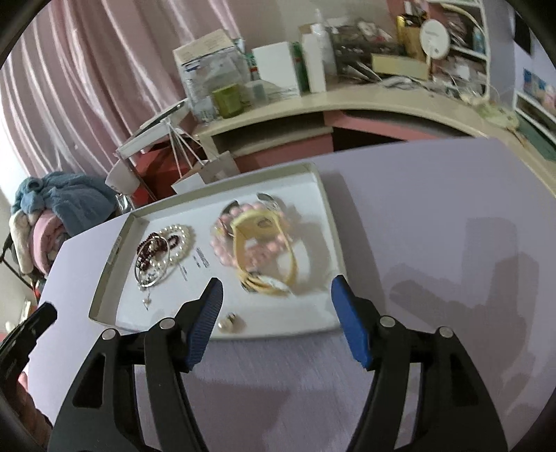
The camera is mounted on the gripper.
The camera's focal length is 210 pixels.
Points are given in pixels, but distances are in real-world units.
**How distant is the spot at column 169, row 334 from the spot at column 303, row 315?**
about 4.6 inches

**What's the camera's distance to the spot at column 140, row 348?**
about 2.5 inches

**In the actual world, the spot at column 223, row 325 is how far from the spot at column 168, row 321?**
about 3.9 inches

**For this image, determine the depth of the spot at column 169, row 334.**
about 2.7 inches

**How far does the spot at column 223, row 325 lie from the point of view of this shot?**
about 6.4 inches

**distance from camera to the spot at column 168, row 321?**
about 2.9 inches

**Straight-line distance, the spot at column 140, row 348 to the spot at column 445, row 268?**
about 8.8 inches

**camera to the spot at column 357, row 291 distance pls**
about 6.4 inches

